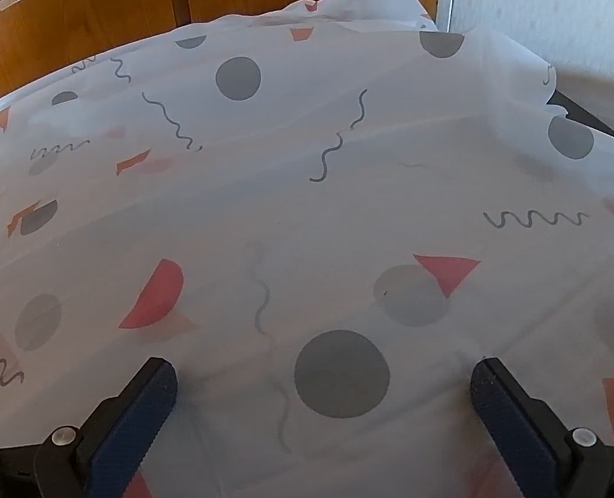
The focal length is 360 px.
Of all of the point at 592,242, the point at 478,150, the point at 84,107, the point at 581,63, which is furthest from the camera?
the point at 581,63

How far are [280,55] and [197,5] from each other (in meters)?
0.261

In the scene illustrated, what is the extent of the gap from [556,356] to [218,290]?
0.443 feet

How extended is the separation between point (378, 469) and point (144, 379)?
74 millimetres

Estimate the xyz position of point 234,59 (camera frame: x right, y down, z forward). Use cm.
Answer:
(-4.9, -12.6, 21.1)

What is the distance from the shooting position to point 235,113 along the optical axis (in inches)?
8.79

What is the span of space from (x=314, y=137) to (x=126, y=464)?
0.188 meters

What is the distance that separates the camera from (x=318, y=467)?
9.1 centimetres

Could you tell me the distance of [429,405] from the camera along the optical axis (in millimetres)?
101

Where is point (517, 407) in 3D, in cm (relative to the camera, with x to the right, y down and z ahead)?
(5.3, 4.1, 7.3)

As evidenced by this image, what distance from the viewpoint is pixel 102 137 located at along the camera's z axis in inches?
9.43

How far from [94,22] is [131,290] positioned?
0.389 m

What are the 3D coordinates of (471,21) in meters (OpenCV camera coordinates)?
(0.242, -0.345, 0.416)

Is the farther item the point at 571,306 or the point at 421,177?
the point at 421,177

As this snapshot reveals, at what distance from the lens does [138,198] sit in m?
0.181

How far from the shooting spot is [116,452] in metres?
0.067

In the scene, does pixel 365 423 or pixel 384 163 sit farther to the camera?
pixel 384 163

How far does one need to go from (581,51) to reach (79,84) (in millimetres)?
537

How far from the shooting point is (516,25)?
0.346m

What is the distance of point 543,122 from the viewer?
0.577ft

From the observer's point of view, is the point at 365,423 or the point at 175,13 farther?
the point at 175,13

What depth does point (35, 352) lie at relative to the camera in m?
0.118

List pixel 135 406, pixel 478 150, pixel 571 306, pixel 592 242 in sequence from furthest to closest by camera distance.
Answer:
pixel 478 150 → pixel 592 242 → pixel 571 306 → pixel 135 406
